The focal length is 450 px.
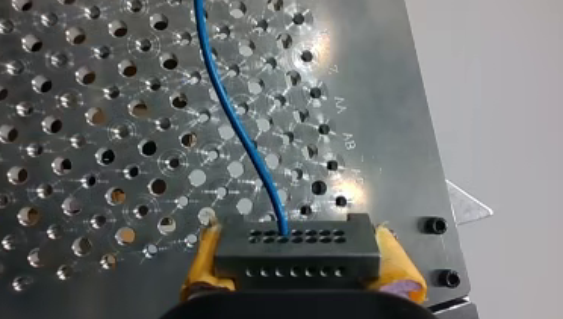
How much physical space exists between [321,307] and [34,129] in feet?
0.63

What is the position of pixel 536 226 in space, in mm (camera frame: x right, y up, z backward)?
(158, -41, -280)

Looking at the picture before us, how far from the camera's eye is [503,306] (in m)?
0.28

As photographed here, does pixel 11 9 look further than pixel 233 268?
Yes

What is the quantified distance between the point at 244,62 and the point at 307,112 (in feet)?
0.14

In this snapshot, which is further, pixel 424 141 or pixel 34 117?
pixel 424 141

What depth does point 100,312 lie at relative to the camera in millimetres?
219

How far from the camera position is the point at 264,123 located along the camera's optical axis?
0.789ft

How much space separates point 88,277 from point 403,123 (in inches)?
7.12

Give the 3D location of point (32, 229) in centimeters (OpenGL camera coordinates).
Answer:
(-11.7, -3.3, -21.7)

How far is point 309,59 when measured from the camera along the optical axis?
247 millimetres

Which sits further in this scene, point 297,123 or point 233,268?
point 297,123

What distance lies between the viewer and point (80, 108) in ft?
0.74

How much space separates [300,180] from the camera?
0.24 m

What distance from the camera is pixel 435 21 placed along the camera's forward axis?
0.27 meters

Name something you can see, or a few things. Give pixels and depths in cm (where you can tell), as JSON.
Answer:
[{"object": "blue cable", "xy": [232, 115]}, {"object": "black connector", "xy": [297, 260], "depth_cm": 11.2}, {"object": "desk", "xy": [56, 138], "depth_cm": 22.2}]

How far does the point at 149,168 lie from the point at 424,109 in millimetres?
152

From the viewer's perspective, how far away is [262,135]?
0.24m
